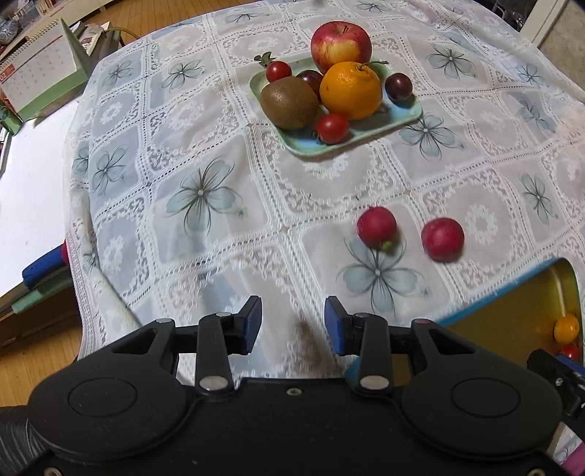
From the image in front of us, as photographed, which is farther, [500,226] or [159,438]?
[500,226]

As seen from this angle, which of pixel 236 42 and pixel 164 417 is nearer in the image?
pixel 164 417

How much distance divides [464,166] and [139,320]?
39.1cm

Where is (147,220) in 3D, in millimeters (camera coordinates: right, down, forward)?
(-148, -18, 244)

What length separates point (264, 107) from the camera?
0.843 ft

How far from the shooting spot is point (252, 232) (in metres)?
0.236

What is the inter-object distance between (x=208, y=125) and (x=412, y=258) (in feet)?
0.849

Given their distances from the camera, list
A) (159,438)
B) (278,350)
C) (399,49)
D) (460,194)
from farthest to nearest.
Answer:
(399,49) → (460,194) → (278,350) → (159,438)

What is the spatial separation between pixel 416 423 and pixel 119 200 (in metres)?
0.345

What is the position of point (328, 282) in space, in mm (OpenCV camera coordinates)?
(26, 35, 218)

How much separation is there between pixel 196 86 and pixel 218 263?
251 mm

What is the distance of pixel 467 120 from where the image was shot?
28.1cm

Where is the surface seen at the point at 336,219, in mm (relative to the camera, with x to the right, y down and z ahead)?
(37, -18, 248)

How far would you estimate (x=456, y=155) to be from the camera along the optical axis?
0.879 feet

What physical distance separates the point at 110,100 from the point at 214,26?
0.228 m

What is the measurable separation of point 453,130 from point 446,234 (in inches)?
6.16

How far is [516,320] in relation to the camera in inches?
8.19

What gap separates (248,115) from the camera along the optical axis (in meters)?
0.282

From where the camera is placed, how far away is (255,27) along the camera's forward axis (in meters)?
0.357

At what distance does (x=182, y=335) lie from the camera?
0.297 feet

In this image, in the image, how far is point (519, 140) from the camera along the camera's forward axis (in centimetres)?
27.9

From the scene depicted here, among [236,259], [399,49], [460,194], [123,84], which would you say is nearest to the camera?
[236,259]

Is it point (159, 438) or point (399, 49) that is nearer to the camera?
point (159, 438)
